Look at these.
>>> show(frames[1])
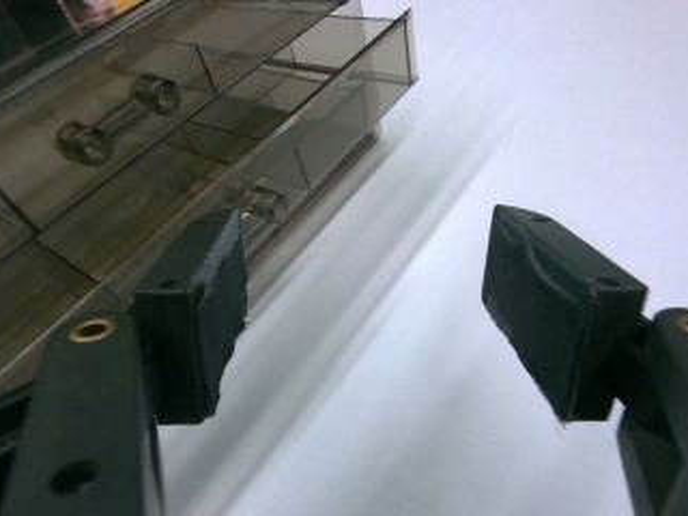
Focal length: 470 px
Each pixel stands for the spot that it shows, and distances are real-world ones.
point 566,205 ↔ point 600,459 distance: 0.102 m
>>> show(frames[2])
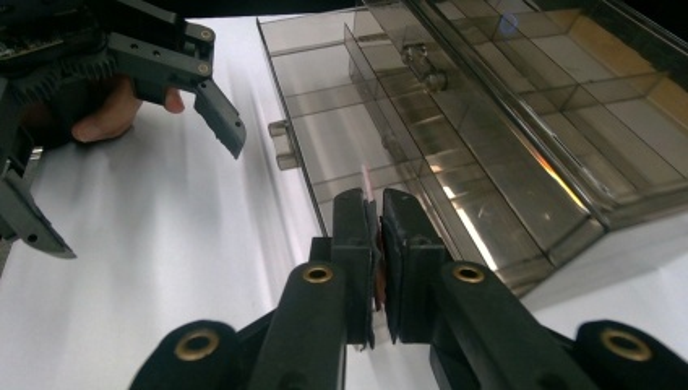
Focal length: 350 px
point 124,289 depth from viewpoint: 0.189 m
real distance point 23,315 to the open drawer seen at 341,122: 0.226 m
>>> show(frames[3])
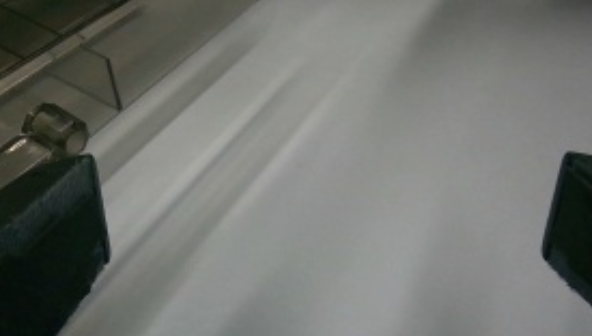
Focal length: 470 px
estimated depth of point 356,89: 0.188 m
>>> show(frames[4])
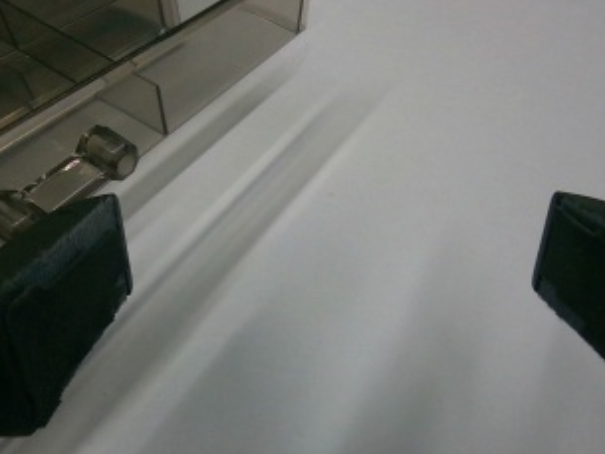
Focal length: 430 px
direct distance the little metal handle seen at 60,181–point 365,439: 0.091 m
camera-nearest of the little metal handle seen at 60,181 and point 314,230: The little metal handle seen at 60,181
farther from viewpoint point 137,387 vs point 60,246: Point 137,387
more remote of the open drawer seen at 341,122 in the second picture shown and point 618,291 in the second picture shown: The open drawer seen at 341,122 in the second picture shown
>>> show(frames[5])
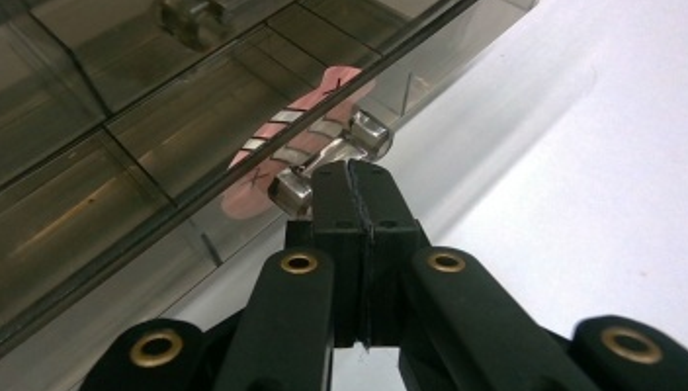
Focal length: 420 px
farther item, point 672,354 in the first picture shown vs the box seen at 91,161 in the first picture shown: The box seen at 91,161 in the first picture shown
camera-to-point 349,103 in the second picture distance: 0.296 m
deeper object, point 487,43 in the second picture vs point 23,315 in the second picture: Point 487,43 in the second picture
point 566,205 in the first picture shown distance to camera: 0.190 m
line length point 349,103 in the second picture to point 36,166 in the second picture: 0.227 m
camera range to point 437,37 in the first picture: 0.320 m
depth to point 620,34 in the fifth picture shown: 0.222 m
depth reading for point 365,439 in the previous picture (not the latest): 0.103 m
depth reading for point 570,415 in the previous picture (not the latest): 0.108 m
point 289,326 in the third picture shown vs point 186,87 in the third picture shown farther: Point 186,87 in the third picture shown
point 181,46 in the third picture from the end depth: 0.191 m
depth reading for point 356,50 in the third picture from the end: 0.208 m
